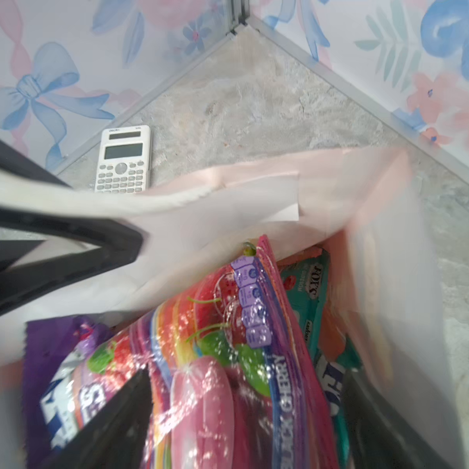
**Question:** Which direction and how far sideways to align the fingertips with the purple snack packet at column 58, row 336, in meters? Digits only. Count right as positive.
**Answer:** -0.093

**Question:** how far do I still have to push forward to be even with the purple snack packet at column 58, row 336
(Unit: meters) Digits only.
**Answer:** 0.036

